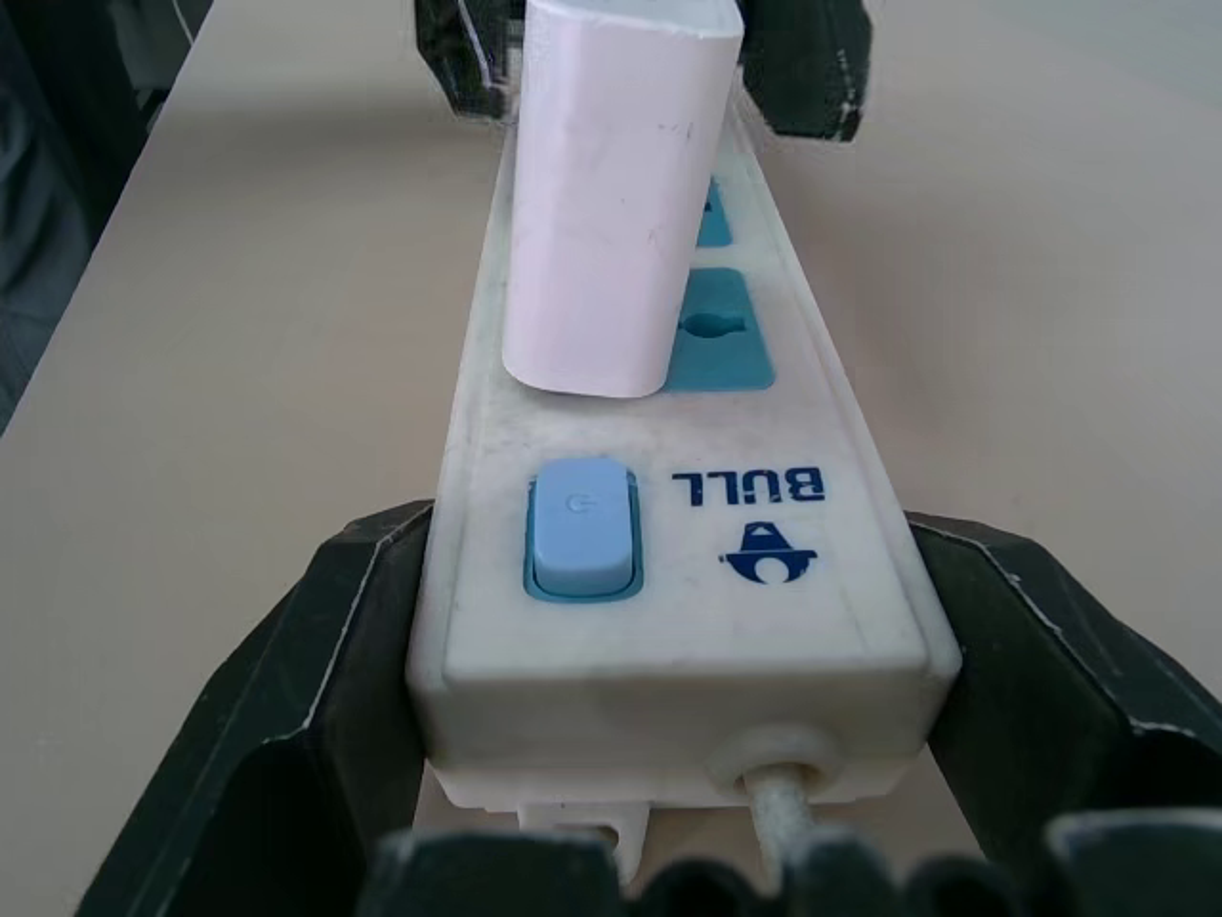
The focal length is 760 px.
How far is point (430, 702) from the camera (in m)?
0.07
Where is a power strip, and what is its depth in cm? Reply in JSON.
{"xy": [778, 635], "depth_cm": 7.3}
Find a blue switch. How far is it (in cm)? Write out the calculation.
Location: (579, 545)
Endpoints: (531, 529), (632, 529)
Span in the image = 632 - 531 = 101 px
Actual span: about 1.1 cm
Distance from the camera = focal length * actual span / span in the image = 760 * 1.1 / 101 = 8.3 cm
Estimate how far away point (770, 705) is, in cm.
7.4
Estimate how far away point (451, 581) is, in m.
0.08
